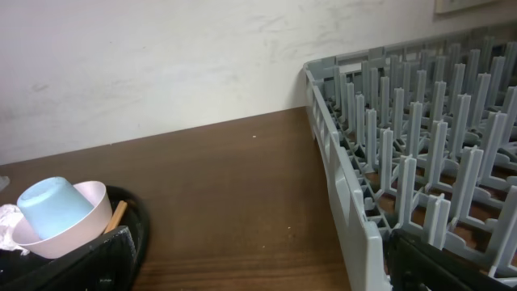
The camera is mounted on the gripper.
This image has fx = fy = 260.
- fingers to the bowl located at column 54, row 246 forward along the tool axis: 16.1 centimetres
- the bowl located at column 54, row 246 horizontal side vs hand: left
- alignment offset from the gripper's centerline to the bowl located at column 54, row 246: left 24.6 centimetres and down 17.3 centimetres
